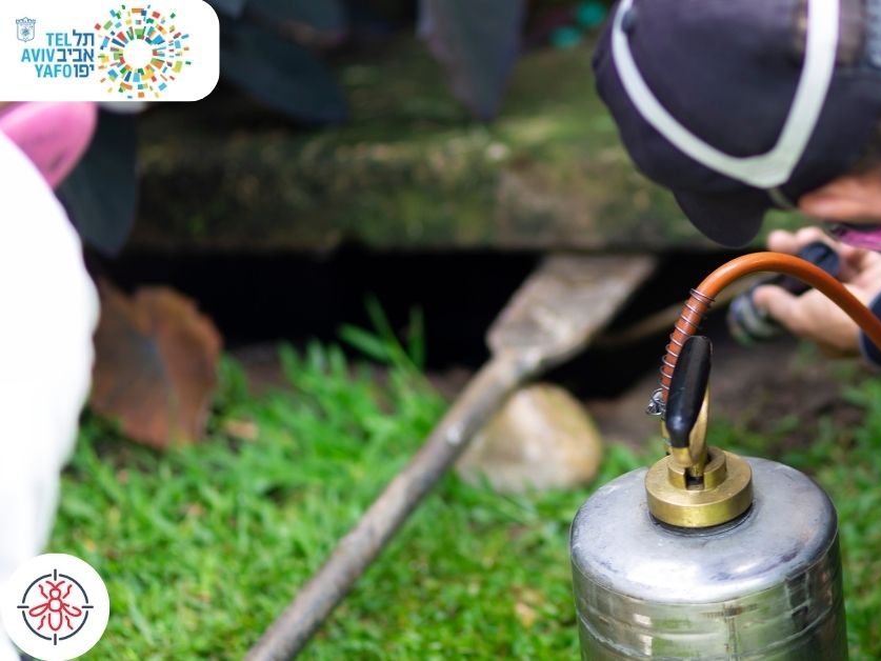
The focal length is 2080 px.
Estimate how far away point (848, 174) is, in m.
1.38
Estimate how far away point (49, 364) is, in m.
1.39
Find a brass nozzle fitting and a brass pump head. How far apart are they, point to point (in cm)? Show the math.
Brass nozzle fitting: at (699, 491), depth ≈ 136.1 cm
Brass pump head: at (689, 457), depth ≈ 134.8 cm
Difference across the image ≈ 2.4 cm
Depth difference = 136.1 - 134.8 = 1.3 cm
Straight-line distance = √(difference across the image² + depth difference²) = √(2.4² + 1.3²) = 2.7 cm
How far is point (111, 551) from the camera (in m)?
1.90
